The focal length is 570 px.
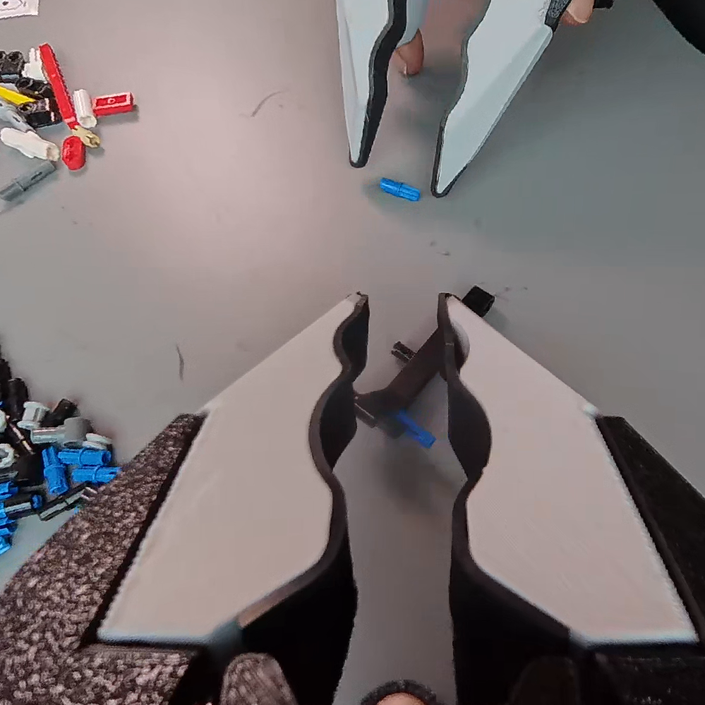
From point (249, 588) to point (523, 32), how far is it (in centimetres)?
18.4

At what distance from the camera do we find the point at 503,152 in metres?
0.228

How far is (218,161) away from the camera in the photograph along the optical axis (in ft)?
0.802

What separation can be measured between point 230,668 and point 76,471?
144 millimetres

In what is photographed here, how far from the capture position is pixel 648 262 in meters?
0.197

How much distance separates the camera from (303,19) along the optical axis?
27.9 centimetres

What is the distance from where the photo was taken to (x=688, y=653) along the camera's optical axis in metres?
0.058

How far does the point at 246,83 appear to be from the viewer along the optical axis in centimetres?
26.3

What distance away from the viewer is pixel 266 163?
0.789ft

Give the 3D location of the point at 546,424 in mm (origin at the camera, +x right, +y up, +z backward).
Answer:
(33, -12, -91)

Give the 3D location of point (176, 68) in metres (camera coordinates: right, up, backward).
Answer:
(-0.078, 0.130, -0.274)

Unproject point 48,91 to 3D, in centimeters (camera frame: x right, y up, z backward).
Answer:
(-13.0, 11.3, -26.7)

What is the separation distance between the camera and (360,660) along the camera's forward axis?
15.4 centimetres

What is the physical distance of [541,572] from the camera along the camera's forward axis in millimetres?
68
